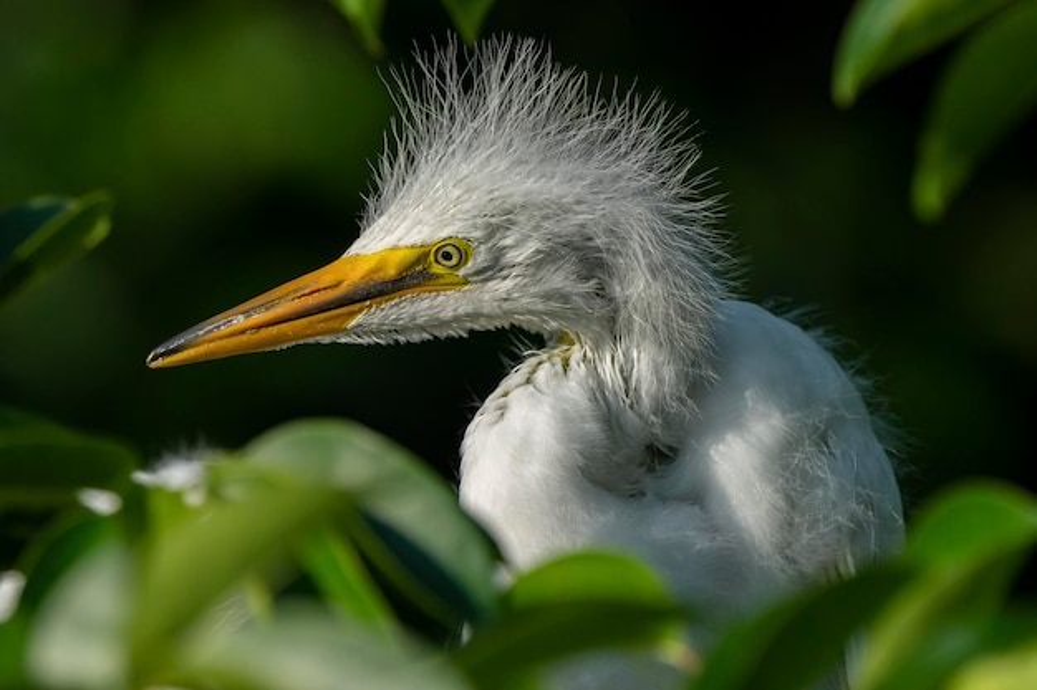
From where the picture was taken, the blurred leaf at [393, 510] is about seventy-four centimetres away.
